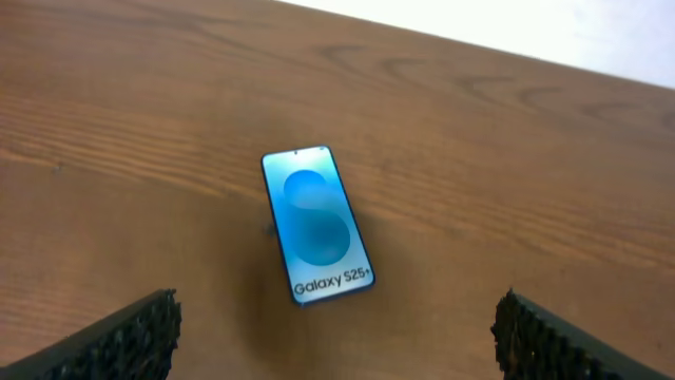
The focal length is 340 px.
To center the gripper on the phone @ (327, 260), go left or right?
left
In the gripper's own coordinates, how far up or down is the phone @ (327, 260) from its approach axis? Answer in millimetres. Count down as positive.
117
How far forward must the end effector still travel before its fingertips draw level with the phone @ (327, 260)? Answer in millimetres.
175
